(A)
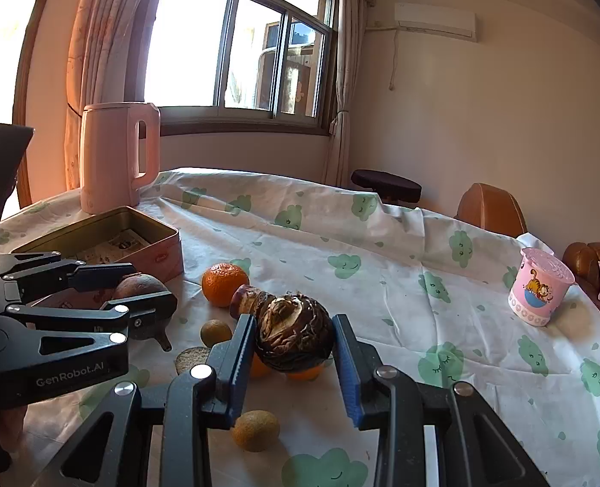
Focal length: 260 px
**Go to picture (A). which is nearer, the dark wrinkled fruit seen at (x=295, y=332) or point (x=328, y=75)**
the dark wrinkled fruit seen at (x=295, y=332)

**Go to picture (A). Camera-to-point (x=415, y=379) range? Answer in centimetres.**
18.0cm

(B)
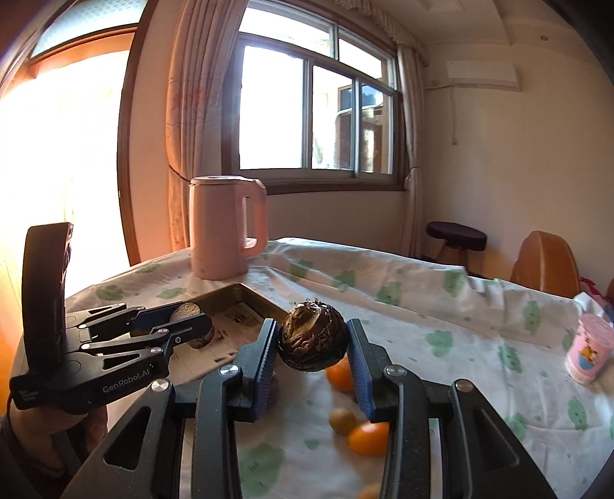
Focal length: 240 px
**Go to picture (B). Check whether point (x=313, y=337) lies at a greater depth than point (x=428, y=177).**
no

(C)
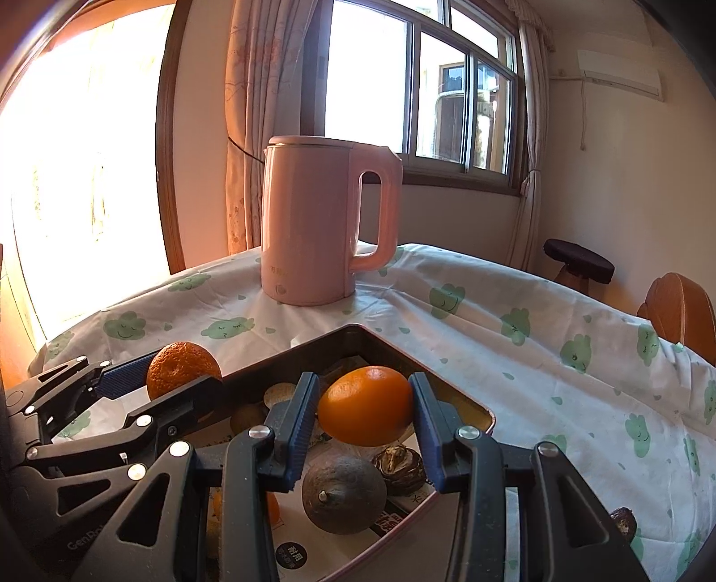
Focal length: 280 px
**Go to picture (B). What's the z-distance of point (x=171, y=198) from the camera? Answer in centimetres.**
92.5cm

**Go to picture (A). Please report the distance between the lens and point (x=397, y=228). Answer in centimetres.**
38.9cm

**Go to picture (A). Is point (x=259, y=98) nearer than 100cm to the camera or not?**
no

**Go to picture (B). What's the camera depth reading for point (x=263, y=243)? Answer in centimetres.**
49.1cm

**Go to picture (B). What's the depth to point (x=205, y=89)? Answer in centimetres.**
78.0cm

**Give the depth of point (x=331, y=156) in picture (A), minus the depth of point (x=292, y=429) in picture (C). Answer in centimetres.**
225.8cm

